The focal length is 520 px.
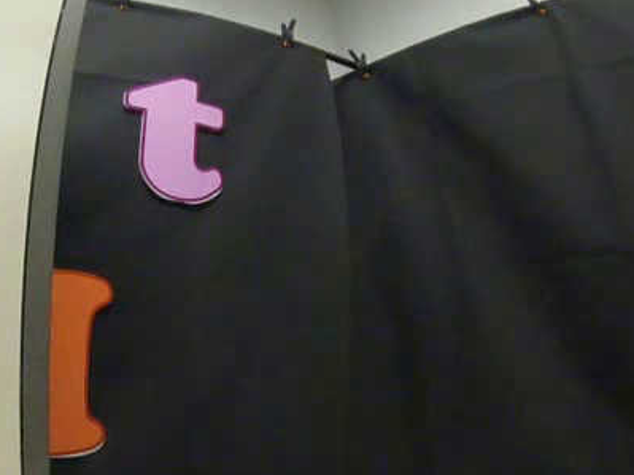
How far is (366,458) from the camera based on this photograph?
34.80 inches

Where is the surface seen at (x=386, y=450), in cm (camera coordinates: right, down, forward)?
(15.1, 43.6, 87.0)

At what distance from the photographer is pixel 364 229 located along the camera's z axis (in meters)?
1.091

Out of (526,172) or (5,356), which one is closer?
(5,356)

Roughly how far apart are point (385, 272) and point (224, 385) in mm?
424

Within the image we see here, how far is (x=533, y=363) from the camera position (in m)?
0.772

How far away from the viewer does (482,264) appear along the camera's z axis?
35.23 inches

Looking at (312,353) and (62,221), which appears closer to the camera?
(62,221)

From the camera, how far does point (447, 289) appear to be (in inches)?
36.17

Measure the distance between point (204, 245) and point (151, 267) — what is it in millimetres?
109

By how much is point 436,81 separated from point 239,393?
0.868 metres

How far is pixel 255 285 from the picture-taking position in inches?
35.01

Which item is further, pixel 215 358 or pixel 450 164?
pixel 450 164

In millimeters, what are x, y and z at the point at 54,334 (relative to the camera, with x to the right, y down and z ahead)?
(-356, 140, 608)

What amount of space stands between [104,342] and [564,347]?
2.432 ft

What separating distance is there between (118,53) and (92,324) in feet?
2.045

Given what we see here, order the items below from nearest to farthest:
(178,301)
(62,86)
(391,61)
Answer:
1. (62,86)
2. (178,301)
3. (391,61)

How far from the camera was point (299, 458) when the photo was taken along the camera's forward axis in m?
0.826

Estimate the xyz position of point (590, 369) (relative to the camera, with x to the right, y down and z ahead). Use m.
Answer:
(0.456, 0.190, 0.709)

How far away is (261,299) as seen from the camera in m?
0.886

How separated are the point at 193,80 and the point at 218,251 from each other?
1.383 feet

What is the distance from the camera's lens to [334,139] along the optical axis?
1.149 meters

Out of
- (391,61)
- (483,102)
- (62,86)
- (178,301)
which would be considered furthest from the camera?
(391,61)
